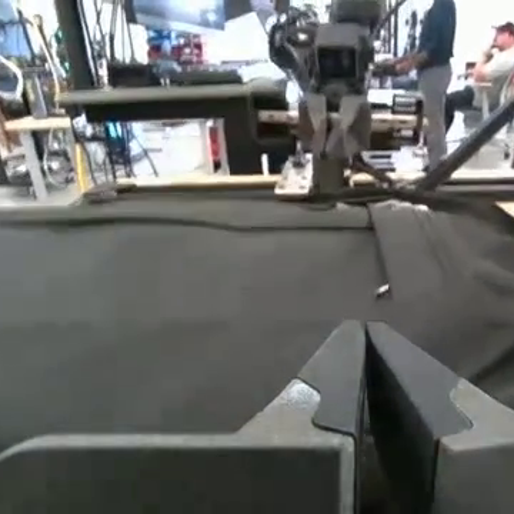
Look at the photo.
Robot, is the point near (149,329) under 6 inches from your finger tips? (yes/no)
yes
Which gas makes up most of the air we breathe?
Nitrogen
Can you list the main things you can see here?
Gripper jaws, dark cloth, robotic equipment, tables, people
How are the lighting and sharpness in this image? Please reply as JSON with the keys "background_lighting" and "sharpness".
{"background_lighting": "bright, washed out in places", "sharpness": "somewhat soft"}
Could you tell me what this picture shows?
A gripper's dark jaws are held over a surface covered in dark grey cloth, with robotic equipment and people in a busy workshop behind it.
